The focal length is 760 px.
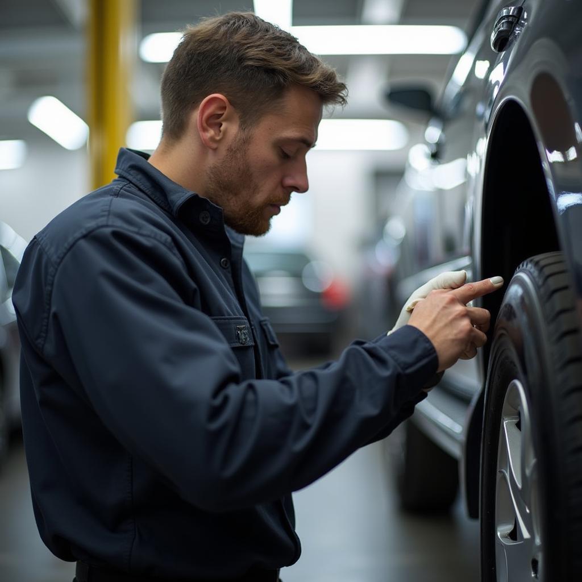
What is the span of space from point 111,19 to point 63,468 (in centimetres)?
416

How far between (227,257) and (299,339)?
7477 mm

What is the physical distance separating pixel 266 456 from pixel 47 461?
1.54ft

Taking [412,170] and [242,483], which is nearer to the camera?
[242,483]

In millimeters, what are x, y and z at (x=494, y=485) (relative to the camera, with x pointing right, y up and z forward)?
(365, -350, 1360)

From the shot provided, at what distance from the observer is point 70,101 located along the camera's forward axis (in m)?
10.8

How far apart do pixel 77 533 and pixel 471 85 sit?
56.3 inches

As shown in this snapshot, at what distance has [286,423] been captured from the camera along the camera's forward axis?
1071 mm

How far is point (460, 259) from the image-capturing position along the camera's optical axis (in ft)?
6.73

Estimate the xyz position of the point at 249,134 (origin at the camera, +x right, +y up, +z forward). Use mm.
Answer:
(-77, 287, 1392)

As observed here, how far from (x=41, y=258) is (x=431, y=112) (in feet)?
6.66

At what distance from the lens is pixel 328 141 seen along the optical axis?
553 inches

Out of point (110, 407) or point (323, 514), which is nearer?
point (110, 407)

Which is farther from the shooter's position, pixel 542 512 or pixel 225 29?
pixel 225 29

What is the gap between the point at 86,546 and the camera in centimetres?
123

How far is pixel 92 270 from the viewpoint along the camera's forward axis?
3.59ft

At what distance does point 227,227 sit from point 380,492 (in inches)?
102

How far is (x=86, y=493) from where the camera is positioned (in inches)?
49.0

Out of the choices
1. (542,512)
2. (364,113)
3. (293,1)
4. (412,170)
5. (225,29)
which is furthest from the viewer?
(364,113)

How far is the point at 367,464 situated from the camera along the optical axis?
449cm

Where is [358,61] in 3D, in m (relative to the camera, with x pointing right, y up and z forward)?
(0.94, 3.19, 10.52)

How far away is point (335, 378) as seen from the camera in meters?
1.11

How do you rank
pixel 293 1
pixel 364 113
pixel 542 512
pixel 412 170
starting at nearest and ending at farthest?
pixel 542 512
pixel 412 170
pixel 293 1
pixel 364 113
